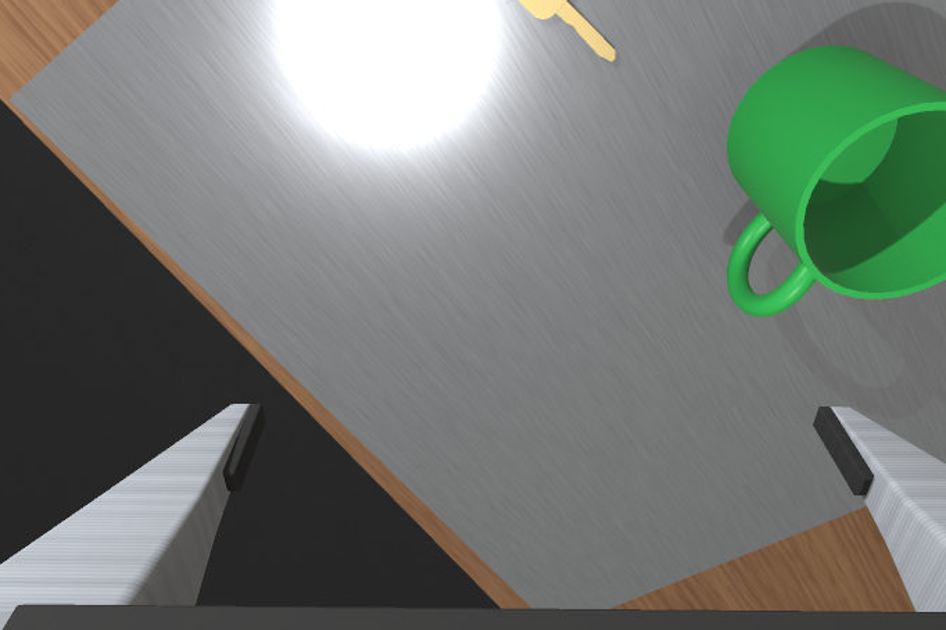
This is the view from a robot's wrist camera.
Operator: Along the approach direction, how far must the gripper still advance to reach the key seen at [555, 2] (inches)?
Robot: about 9.5 in
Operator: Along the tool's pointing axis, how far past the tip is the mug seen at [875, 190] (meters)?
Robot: about 0.229 m
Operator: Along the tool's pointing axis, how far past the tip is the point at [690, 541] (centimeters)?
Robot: about 24.5 cm
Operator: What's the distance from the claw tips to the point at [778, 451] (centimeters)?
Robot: about 38.9 cm
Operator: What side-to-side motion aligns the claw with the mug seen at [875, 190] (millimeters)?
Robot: right: 179 mm
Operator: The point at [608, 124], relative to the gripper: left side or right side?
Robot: right
